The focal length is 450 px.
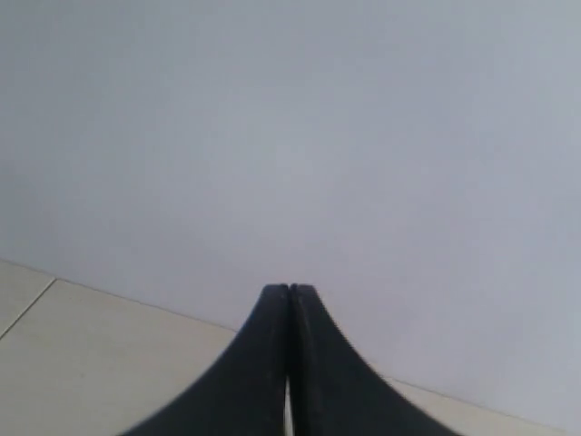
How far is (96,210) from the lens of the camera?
2.459 ft

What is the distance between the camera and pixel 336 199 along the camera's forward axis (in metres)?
0.695

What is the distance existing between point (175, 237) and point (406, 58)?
46.2cm

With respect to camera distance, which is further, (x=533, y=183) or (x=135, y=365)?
(x=135, y=365)

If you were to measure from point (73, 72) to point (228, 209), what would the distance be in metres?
0.295

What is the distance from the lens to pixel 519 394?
85.0 cm

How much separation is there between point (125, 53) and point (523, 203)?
23.81 inches

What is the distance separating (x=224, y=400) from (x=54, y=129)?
713mm

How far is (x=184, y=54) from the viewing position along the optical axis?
59.9cm

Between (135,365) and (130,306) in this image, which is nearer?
(135,365)

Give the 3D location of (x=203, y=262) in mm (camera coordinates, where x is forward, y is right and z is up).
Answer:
(783, -149, -113)

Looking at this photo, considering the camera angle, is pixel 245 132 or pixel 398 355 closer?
pixel 245 132

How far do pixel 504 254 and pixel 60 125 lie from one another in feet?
2.340

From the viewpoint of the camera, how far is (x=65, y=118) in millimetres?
668

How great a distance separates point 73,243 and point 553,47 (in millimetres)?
786

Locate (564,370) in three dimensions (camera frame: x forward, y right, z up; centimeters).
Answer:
(81.5, 49.8, -31.2)

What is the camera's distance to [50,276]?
0.834m

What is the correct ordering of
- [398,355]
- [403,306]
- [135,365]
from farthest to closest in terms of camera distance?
[398,355]
[403,306]
[135,365]

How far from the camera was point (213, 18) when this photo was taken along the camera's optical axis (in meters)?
0.571

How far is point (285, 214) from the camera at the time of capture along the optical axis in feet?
2.358

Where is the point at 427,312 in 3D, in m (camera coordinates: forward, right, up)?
(0.786, 0.242, -0.202)

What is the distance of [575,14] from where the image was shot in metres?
0.535

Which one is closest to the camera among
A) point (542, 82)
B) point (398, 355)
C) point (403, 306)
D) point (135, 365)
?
point (542, 82)
